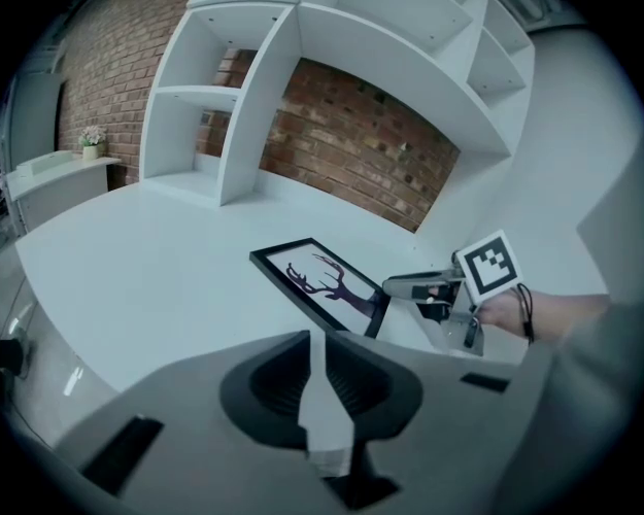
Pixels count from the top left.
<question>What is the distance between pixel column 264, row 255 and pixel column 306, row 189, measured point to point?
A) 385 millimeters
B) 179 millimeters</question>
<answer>A)</answer>
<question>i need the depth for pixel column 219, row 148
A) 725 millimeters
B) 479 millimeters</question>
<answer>B)</answer>
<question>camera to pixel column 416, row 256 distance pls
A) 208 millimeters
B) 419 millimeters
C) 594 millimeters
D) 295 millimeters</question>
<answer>C)</answer>
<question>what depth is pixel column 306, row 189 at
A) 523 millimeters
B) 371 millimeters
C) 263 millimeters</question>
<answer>A)</answer>
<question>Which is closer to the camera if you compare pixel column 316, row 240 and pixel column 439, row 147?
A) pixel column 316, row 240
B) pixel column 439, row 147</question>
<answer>A)</answer>
